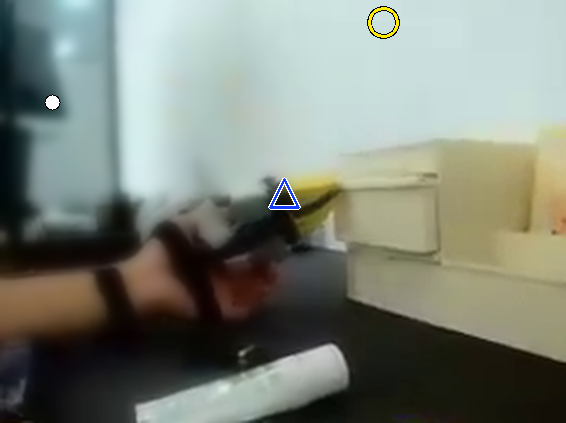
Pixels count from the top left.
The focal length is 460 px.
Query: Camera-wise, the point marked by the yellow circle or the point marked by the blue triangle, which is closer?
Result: point marked by the blue triangle
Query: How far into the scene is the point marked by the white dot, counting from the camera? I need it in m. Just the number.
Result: 1.325
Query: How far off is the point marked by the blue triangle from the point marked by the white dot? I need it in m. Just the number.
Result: 1.235
